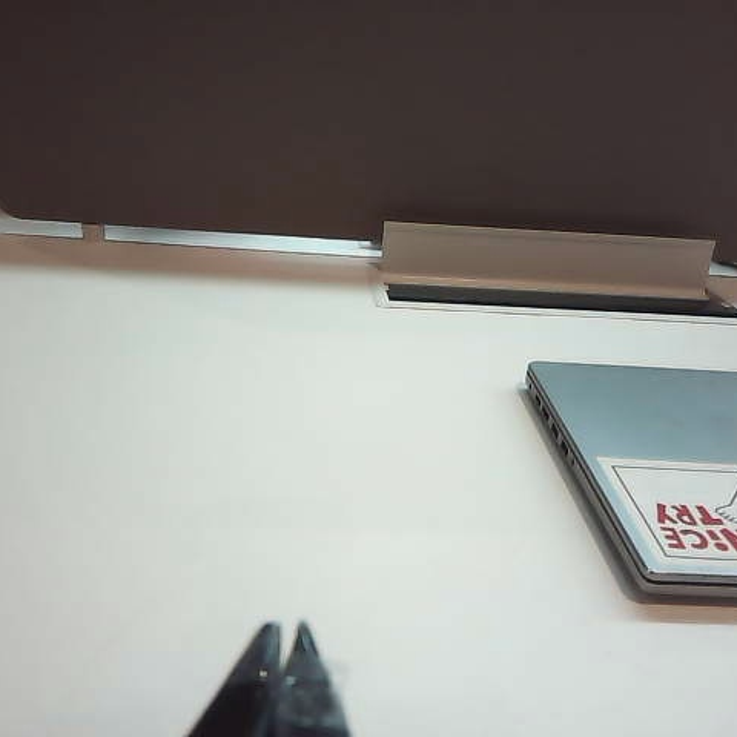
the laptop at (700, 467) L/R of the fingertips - Right.
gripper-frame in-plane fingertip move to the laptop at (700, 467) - Right: 8.4in; down: 6.8in.
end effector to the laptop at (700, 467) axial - 10.8in.
